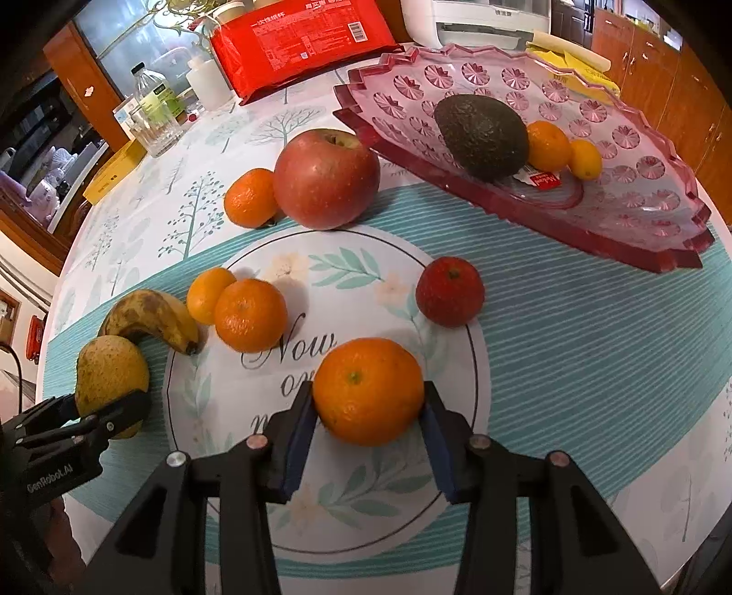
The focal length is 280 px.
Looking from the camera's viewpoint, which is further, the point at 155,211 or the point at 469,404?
the point at 155,211

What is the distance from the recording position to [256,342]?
0.13m

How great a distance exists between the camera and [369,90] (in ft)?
0.49

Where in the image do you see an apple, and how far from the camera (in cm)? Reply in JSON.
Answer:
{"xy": [326, 179], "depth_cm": 13.3}

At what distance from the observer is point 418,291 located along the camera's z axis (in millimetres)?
131

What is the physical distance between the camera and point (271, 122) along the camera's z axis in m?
0.27

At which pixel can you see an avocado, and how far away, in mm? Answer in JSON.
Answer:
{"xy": [481, 135], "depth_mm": 132}

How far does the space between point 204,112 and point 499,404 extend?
0.65 m

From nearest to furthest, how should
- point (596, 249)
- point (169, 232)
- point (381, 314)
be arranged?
point (596, 249), point (381, 314), point (169, 232)

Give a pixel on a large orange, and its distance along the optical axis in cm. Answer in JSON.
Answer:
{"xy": [368, 391], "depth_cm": 9.6}

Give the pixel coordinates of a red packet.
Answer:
[301, 41]

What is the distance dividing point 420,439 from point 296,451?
0.07 m

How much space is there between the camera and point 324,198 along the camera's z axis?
0.14 metres

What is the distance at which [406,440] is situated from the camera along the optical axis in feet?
0.40

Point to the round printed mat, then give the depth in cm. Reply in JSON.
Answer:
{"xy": [366, 256], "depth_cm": 16.4}

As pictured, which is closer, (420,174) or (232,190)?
(420,174)

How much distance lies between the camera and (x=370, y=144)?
0.10 meters

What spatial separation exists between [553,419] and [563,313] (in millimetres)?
59

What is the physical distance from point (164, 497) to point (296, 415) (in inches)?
2.16

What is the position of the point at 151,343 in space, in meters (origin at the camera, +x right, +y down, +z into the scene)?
(-0.169, 0.022, 0.170)

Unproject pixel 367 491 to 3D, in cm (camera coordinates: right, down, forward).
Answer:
(0.0, 8.4, 11.4)

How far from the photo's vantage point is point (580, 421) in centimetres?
10.5

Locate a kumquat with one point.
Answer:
(585, 159)
